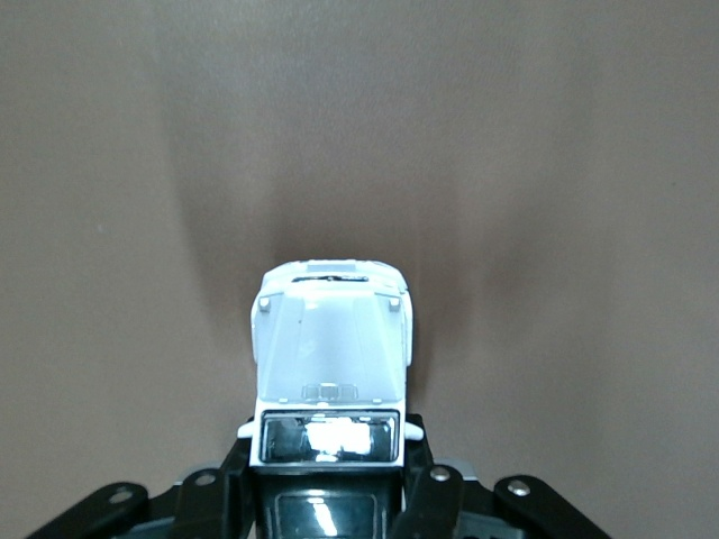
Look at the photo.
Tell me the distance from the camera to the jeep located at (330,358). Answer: 131mm.
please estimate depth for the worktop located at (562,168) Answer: 149mm.
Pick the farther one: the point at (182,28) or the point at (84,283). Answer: The point at (84,283).
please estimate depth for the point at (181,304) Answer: 162mm.
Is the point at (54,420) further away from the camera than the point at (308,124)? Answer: Yes.
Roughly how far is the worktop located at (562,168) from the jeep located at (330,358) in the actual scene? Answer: 101mm.
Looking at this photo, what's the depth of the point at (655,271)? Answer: 157mm.
